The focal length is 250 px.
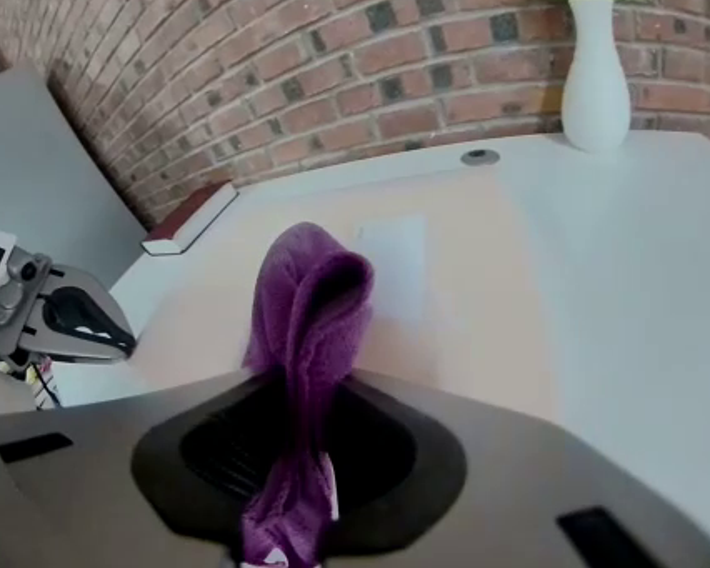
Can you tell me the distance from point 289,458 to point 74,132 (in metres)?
1.324

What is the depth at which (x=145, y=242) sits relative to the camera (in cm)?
44.1

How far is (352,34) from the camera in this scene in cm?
29.3

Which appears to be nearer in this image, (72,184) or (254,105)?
(254,105)

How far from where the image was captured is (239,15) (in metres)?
0.265

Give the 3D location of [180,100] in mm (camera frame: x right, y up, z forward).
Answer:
(-405, 437, 407)

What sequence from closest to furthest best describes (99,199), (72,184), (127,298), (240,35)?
1. (240,35)
2. (127,298)
3. (72,184)
4. (99,199)

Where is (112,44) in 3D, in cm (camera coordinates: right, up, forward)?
(-59.4, 60.4, 26.8)

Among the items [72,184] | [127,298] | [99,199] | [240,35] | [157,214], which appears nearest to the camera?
[240,35]

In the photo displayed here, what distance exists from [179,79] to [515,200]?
69.6cm

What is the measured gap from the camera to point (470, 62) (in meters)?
0.302

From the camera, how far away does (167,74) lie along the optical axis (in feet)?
1.157

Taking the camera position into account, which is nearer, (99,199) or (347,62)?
(347,62)

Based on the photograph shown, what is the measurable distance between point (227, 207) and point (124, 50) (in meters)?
0.526

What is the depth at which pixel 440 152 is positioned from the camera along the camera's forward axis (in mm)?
394

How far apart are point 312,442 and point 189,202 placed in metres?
0.627

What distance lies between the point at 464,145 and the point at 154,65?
2.345 ft

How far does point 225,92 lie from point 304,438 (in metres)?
0.607

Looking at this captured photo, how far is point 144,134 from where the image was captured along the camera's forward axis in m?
0.491

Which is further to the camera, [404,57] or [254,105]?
[254,105]

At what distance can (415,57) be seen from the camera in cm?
31.2

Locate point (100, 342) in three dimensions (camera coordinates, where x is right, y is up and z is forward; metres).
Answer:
(-0.225, -0.065, 0.159)

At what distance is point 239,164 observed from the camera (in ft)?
1.767
